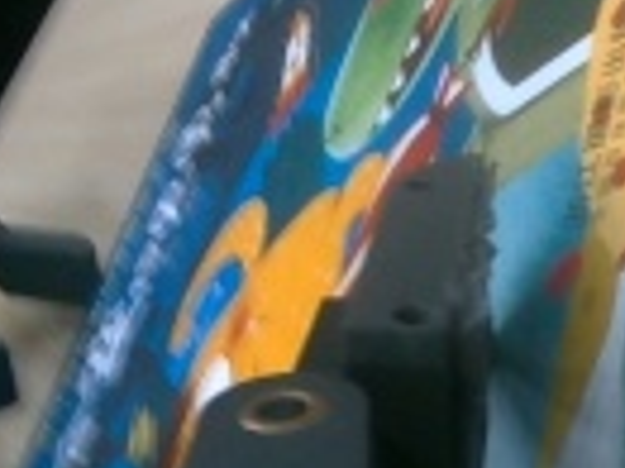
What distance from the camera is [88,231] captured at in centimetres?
43.3

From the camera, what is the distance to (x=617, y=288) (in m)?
0.09

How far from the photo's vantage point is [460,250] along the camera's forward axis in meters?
0.09

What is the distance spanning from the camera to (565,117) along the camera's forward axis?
116 millimetres

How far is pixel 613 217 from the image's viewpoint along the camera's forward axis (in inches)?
3.68

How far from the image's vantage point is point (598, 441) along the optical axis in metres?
0.08

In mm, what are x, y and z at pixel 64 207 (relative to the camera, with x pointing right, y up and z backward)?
(-103, 12, -475)

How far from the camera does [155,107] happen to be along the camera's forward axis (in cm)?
43.3

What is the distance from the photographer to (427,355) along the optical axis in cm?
7.4

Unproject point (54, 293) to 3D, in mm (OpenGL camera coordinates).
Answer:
(-83, -19, -372)

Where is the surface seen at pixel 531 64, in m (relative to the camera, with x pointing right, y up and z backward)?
(0.030, 0.023, -0.138)

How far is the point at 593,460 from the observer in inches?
3.26
